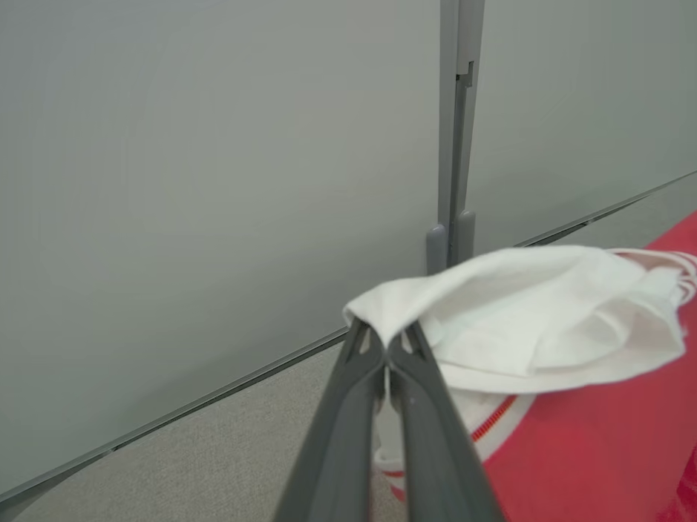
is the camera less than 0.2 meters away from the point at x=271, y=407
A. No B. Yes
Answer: A
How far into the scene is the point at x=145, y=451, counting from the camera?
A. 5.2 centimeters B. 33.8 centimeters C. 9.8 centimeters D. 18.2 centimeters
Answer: B
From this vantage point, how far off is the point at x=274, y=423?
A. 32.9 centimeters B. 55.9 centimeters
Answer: A
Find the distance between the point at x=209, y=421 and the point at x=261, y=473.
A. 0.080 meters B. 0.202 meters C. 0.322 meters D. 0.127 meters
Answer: A
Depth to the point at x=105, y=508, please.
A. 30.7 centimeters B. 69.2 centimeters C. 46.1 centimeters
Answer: A
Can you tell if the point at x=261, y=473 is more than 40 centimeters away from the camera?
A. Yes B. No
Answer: B
